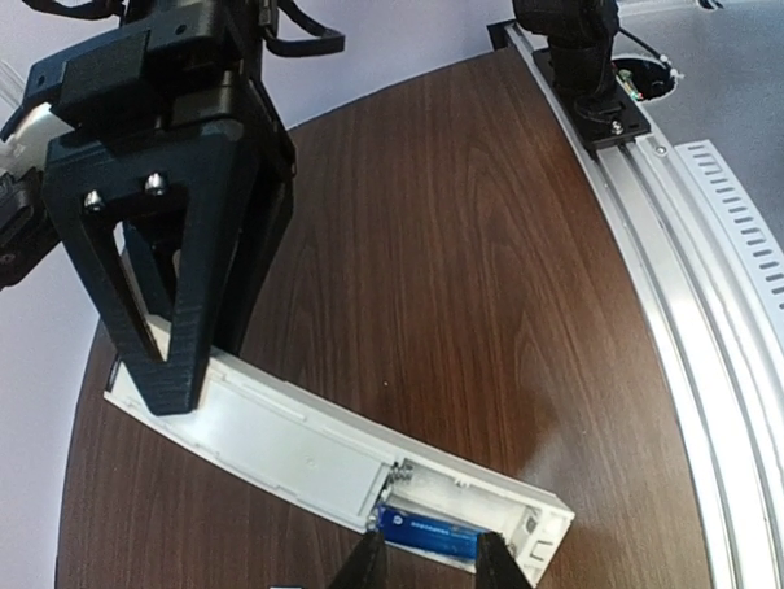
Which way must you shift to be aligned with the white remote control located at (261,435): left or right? Left
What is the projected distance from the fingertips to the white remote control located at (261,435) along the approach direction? ~2.8 centimetres
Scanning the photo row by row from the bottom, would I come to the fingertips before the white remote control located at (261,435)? Yes
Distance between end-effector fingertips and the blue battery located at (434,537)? ~2.2 centimetres
